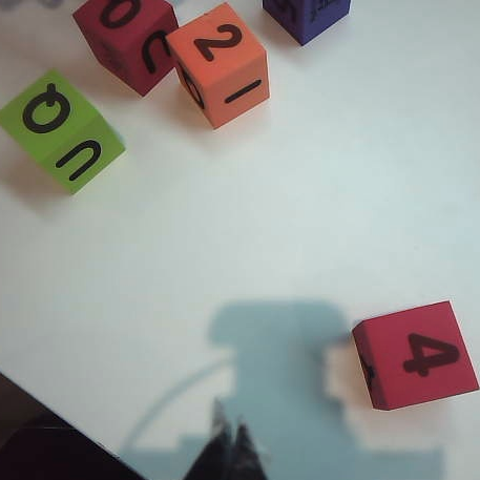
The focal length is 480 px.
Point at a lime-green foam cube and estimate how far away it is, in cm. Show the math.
Pixel: (59, 128)
Edges: (33, 158), (88, 103)
Span in pixels = √((88 - 33)² + (158 - 103)²) = 78 px
Physical span ≈ 5.0 cm
Distance = focal length × physical span / span in pixels = 480 × 5.0 / 78 = 30.8 cm
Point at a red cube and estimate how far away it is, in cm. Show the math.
Pixel: (414, 359)
Edges: (403, 310), (426, 401)
Span in pixels = √((426 - 403)² + (401 - 310)²) = 94 px
Physical span ≈ 4.9 cm
Distance = focal length × physical span / span in pixels = 480 × 4.9 / 94 = 25.0 cm
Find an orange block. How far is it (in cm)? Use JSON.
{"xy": [218, 55], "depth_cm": 31.9}
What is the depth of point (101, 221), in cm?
34.3
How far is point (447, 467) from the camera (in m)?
0.291
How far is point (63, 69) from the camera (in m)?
0.381
